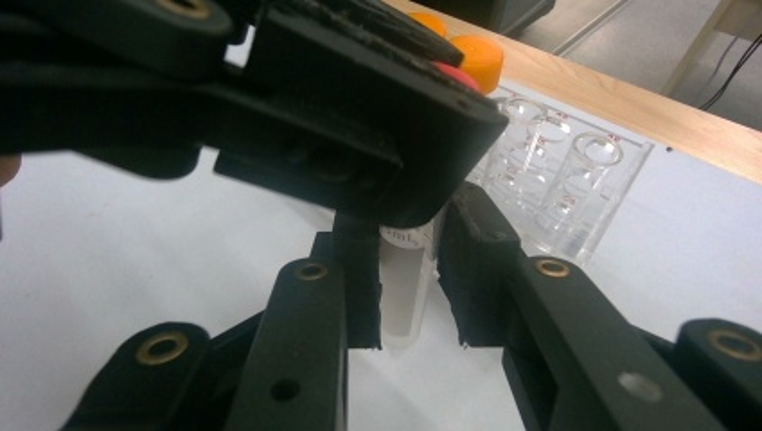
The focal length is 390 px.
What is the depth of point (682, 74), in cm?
125.6
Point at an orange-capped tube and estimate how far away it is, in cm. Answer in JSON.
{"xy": [482, 51], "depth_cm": 12.5}
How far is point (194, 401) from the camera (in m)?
0.052
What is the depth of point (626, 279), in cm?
21.3
